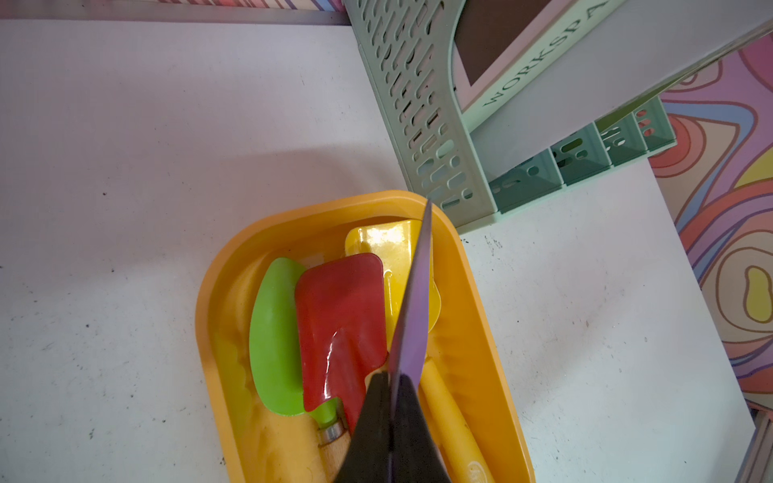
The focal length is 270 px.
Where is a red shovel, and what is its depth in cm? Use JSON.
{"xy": [339, 289], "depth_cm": 17.5}
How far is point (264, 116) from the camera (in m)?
0.221
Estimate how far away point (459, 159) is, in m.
0.200
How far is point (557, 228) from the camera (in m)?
0.344
